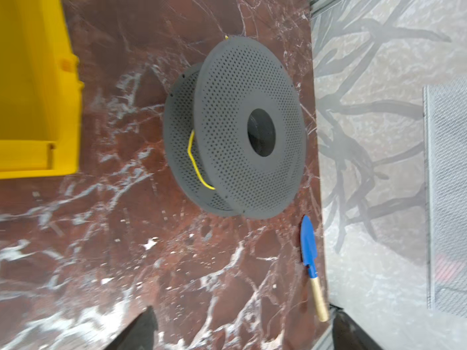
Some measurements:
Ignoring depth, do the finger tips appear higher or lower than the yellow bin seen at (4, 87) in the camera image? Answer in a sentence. The finger tips are lower in the camera image.
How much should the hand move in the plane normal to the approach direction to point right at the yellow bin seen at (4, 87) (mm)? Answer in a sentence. The in-plane displacement from the gripper axis to the yellow bin seen at (4, 87) amounts to 177 mm to the left and 82 mm up.
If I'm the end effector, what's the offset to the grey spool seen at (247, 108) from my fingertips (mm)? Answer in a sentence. Your fingertips get to the grey spool seen at (247, 108) if you move the hand 9 mm to the right, 59 mm up and 212 mm forward.
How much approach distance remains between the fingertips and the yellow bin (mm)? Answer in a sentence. The yellow bin lies ahead of the gripper tips, along the gripper axis, by 125 mm.
